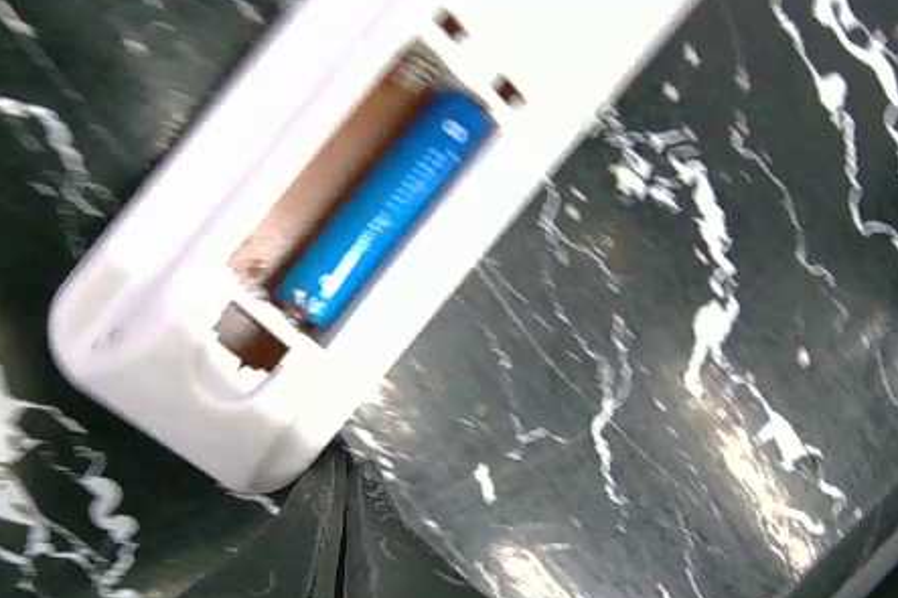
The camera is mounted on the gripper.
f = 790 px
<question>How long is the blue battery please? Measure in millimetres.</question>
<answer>About 45 mm</answer>
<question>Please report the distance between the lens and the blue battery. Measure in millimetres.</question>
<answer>About 129 mm</answer>
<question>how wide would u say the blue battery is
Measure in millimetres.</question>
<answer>About 11 mm</answer>
